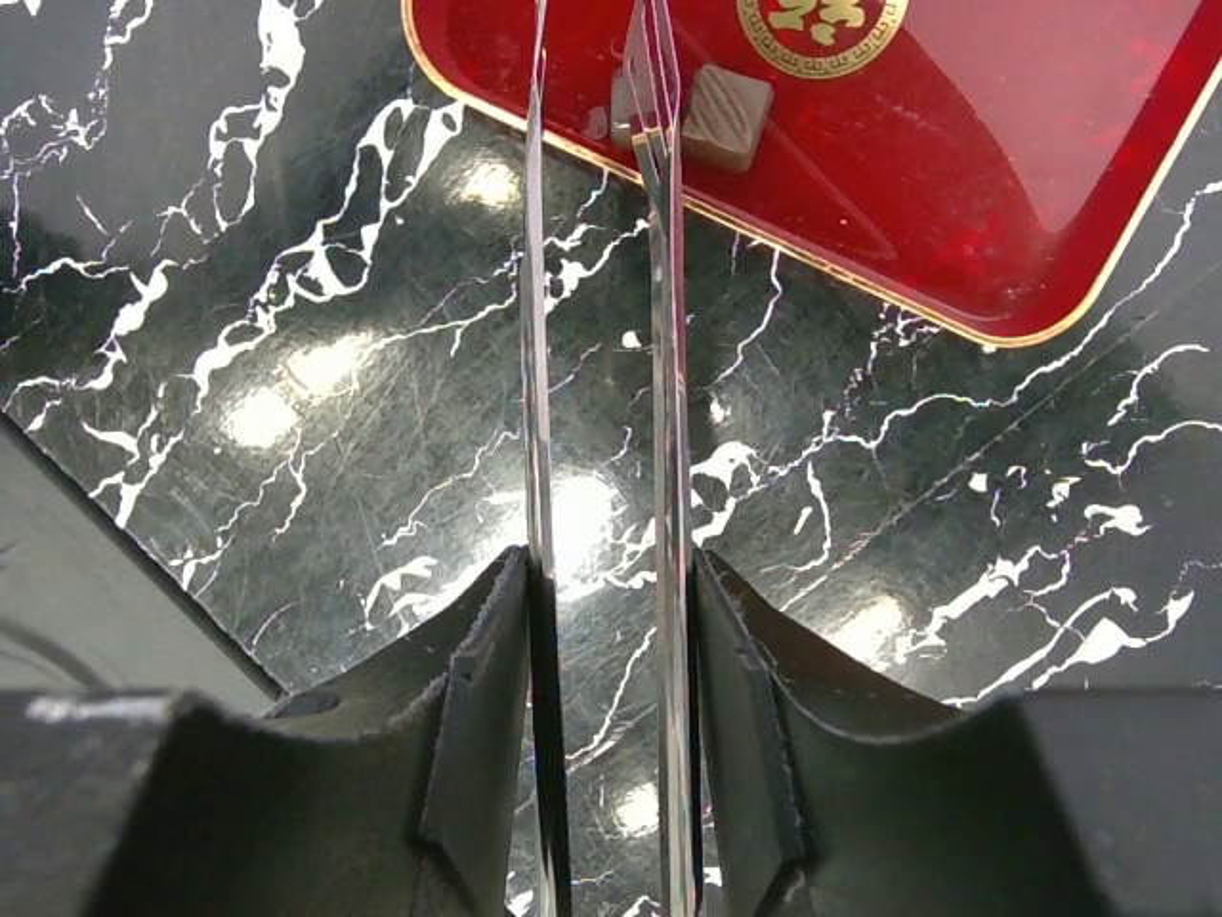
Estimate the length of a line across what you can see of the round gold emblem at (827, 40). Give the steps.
Real size ≈ 4.6 cm
Opposite edges: (749, 40), (890, 40)
Size in pixels = 890 - 749 = 141 px
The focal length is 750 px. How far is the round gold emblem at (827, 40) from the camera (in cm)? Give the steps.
Depth = focal length · real size / size in pixels = 750 · 4.6 / 141 = 24.5 cm
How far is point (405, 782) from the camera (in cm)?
6.2
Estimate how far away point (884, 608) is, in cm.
28.0
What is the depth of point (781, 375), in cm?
26.6
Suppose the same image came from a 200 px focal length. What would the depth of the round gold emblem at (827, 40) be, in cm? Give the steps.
Depth = focal length · real size / size in pixels = 200 · 4.6 / 141 = 6.5 cm
